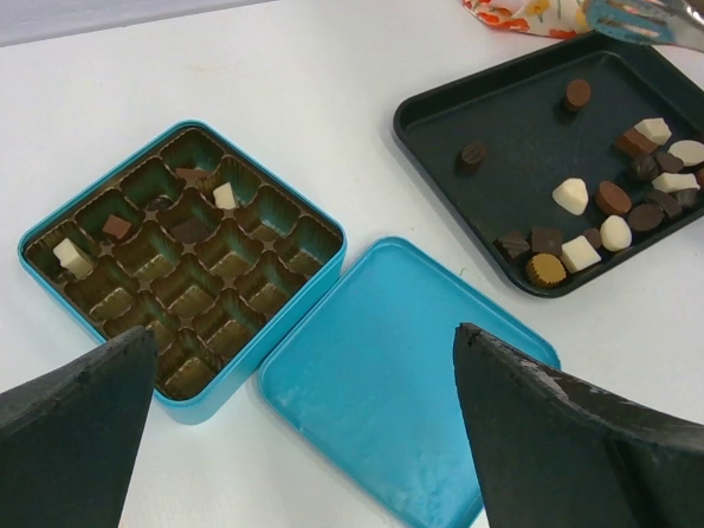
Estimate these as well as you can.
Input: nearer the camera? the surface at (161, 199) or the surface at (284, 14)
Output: Of the two, the surface at (161, 199) and the surface at (284, 14), the one nearest the camera is the surface at (161, 199).
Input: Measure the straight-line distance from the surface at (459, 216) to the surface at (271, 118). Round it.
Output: The direct distance between the surface at (459, 216) and the surface at (271, 118) works out to 21 centimetres.
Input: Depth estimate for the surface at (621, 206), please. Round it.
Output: In camera coordinates, the surface at (621, 206) has a depth of 50 centimetres.
